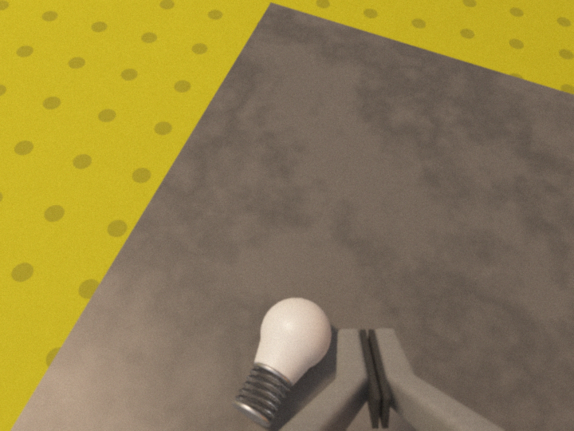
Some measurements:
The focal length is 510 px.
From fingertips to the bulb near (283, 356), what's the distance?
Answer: 5 cm.
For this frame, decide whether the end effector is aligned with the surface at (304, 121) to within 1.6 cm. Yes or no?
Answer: No.
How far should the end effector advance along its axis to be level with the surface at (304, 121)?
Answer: 15 cm.
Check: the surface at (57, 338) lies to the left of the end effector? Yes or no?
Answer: Yes.
